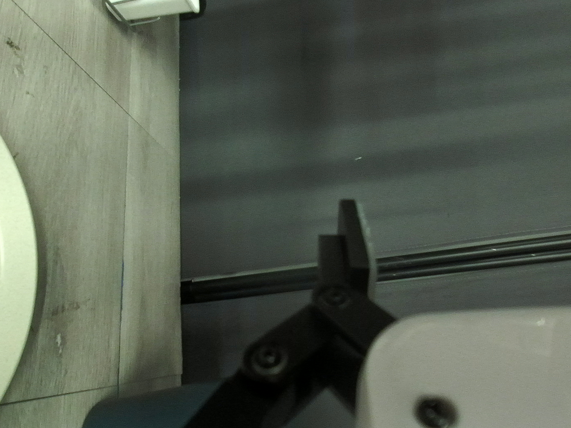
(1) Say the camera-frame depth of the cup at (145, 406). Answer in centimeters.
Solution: 37.7
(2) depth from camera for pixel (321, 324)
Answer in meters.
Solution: 0.106
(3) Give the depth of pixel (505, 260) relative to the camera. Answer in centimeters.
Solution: 63.3
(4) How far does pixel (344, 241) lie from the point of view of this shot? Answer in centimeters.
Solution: 12.9
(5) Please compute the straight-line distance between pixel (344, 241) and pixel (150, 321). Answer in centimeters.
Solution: 44.8
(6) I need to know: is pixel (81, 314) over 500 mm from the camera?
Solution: no
